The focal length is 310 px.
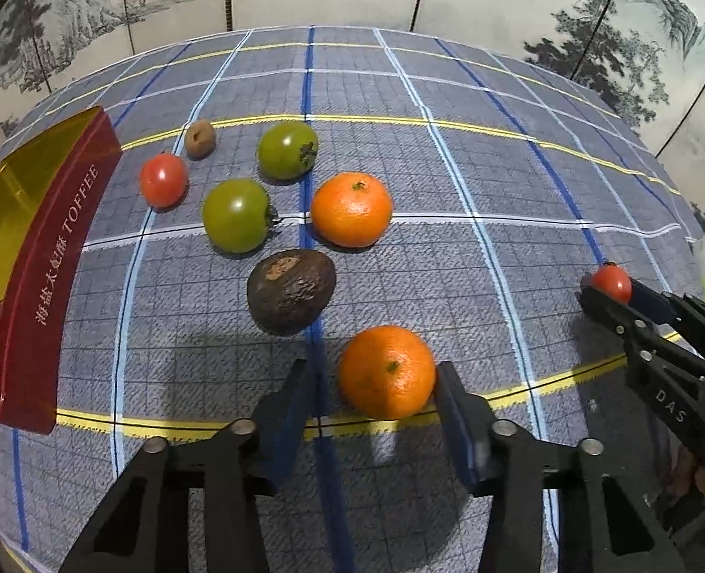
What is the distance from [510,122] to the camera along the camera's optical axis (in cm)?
25.7

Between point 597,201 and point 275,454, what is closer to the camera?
point 275,454

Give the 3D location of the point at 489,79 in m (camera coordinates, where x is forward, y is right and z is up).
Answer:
(0.317, 0.179, 0.280)

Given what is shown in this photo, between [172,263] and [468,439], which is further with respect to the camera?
[172,263]

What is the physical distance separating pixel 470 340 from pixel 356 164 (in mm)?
131

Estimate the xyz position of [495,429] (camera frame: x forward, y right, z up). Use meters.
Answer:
(0.071, 0.038, -0.039)

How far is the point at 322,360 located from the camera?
0.132 m

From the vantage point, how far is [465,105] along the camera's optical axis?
0.259 metres

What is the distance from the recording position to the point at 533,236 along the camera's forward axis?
0.179m

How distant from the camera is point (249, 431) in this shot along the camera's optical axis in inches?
2.93

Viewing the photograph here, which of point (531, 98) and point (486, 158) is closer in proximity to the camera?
point (486, 158)

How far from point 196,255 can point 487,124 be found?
0.269 m

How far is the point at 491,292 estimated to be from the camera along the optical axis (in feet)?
0.510

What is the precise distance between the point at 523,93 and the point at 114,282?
0.483 meters

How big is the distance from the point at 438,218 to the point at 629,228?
0.213m

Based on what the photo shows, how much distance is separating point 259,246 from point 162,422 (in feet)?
0.329

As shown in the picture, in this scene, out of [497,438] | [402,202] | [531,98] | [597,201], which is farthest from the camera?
[531,98]

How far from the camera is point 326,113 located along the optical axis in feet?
0.737

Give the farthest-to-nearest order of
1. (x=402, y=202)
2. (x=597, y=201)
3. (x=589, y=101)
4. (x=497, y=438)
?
(x=589, y=101) > (x=597, y=201) > (x=402, y=202) > (x=497, y=438)

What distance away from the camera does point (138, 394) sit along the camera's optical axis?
0.377 feet

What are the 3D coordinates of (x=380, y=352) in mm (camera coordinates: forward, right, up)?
(107, 10, -23)

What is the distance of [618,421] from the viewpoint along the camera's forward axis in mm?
120

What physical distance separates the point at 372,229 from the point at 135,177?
186 millimetres
